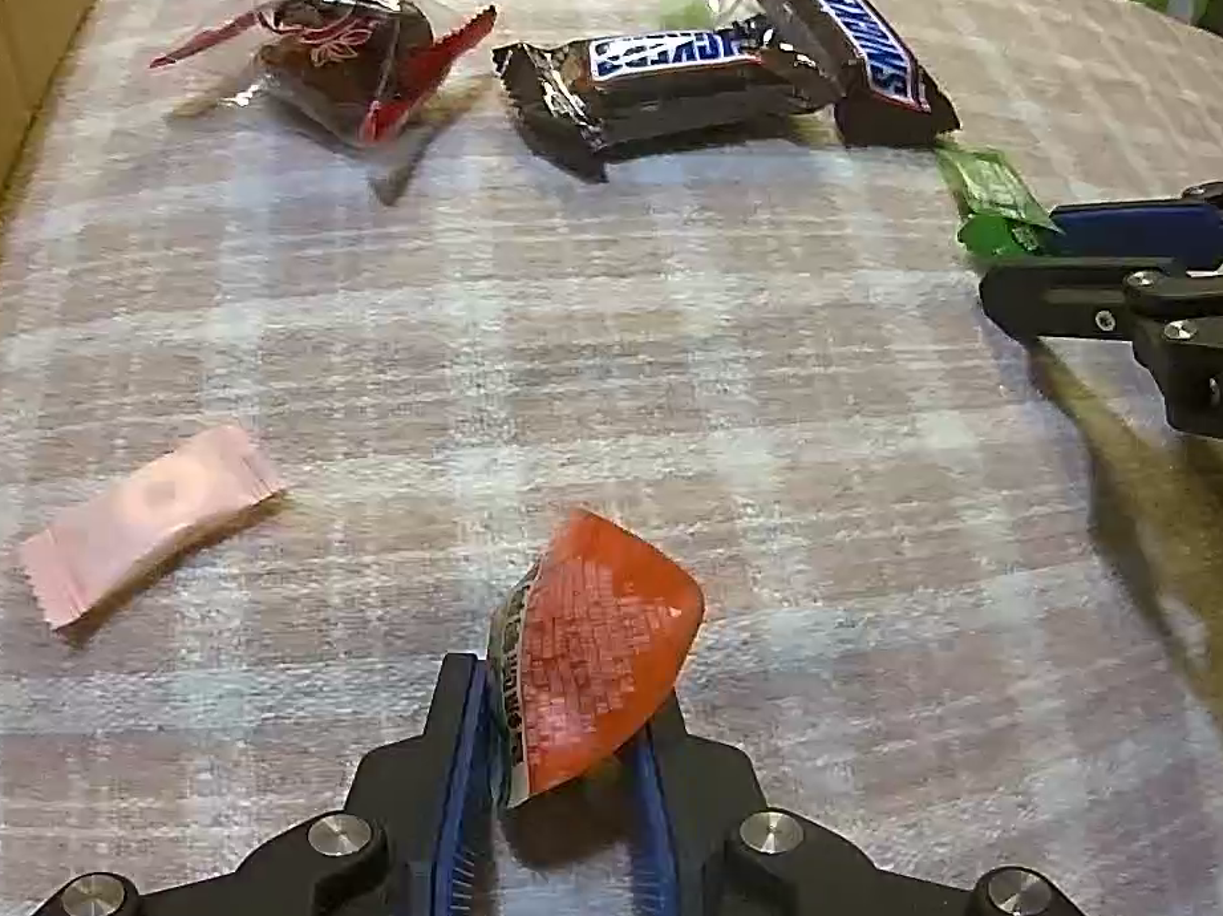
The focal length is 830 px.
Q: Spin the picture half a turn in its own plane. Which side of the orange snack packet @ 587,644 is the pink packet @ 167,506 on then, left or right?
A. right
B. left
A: A
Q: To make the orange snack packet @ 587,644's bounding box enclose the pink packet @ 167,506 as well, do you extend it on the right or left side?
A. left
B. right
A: A
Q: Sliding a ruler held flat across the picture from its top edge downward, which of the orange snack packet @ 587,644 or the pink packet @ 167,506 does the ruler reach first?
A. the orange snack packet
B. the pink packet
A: B
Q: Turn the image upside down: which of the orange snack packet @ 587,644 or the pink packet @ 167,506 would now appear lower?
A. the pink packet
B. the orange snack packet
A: A
